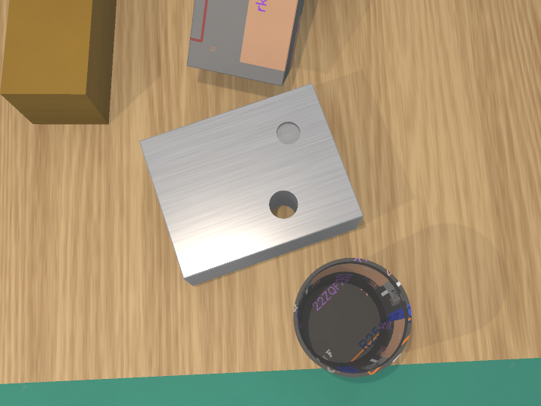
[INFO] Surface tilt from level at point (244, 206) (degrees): 0 degrees
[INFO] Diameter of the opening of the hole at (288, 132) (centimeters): 1.3 centimeters
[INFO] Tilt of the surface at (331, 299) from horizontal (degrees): 0 degrees
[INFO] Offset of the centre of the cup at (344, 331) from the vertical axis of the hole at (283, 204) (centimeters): 6.9 centimeters
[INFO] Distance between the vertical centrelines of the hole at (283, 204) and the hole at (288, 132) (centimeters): 4.0 centimeters
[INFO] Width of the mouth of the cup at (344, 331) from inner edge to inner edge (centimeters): 5.3 centimeters
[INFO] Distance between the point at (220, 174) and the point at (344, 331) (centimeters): 11.3 centimeters
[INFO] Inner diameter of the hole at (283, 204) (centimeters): 1.6 centimeters
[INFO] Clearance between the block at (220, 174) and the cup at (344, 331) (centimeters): 2.0 centimeters
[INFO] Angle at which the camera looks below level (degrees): 78 degrees
